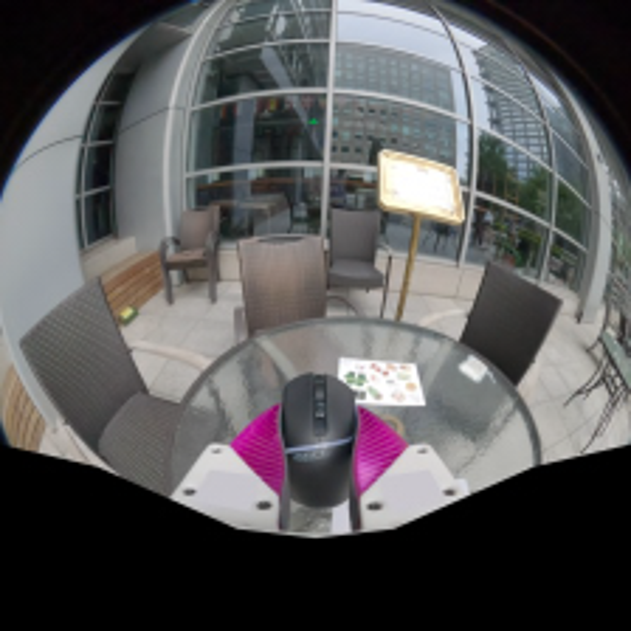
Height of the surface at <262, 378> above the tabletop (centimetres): 0.0
